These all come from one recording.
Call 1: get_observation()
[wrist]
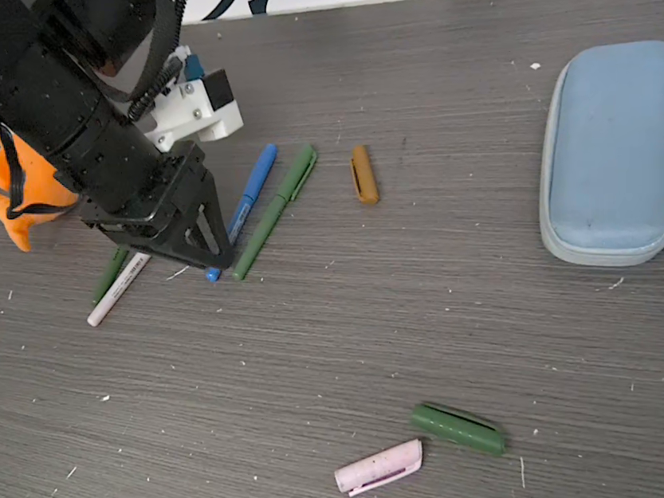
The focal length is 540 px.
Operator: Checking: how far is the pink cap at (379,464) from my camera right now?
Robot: 33.0 centimetres.
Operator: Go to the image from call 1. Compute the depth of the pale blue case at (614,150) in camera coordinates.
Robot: 37.8 centimetres.
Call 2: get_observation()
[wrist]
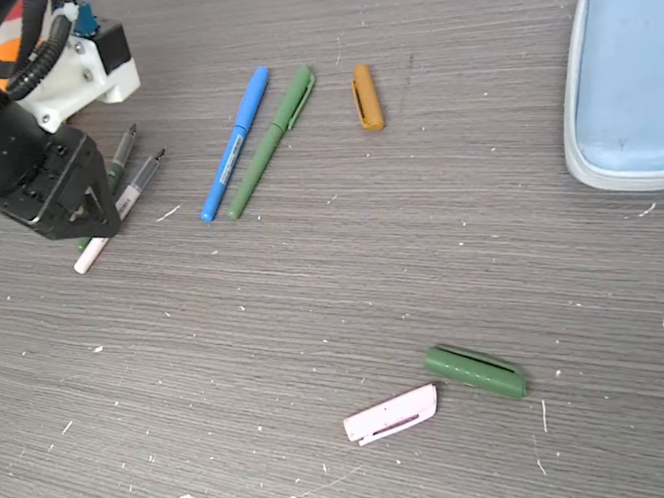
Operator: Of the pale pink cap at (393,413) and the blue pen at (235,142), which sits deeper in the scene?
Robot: The blue pen.
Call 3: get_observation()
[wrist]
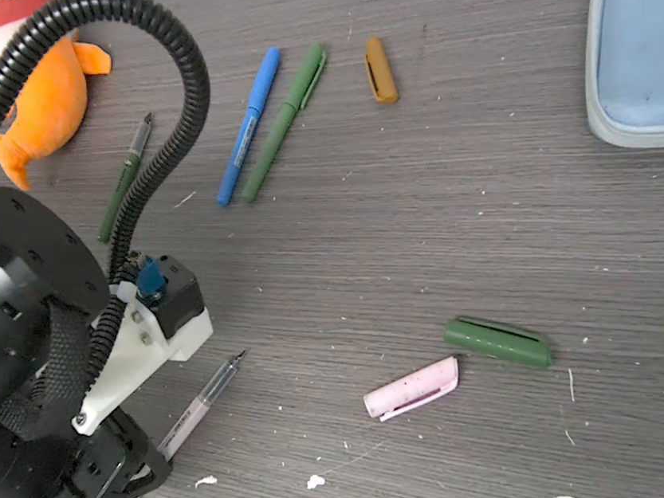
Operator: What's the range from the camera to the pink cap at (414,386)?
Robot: 30.9 centimetres.
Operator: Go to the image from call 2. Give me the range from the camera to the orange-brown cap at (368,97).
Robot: 42.6 centimetres.
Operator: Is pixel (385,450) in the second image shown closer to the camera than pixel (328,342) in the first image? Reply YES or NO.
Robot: YES.
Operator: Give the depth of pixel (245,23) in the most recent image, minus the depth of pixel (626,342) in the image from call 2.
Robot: 20.5 centimetres.
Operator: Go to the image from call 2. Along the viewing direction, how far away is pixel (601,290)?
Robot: 32.6 centimetres.
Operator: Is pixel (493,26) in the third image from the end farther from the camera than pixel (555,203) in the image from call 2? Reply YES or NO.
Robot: YES.
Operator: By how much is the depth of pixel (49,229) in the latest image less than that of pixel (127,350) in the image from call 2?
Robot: 20.4 centimetres.
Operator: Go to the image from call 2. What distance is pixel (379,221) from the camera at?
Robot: 38.7 centimetres.
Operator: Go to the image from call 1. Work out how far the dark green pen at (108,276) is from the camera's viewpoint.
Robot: 48.5 centimetres.
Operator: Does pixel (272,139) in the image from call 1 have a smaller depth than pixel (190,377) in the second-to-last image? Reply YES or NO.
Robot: NO.
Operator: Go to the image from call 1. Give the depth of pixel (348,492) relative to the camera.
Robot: 33.5 centimetres.
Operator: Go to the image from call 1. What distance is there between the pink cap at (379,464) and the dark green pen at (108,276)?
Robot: 30.1 centimetres.
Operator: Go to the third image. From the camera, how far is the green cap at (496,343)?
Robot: 30.7 centimetres.
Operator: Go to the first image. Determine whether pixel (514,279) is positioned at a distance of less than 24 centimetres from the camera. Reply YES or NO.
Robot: NO.
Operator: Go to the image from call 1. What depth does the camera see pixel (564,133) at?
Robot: 40.3 centimetres.
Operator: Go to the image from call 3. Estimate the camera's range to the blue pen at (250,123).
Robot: 44.4 centimetres.
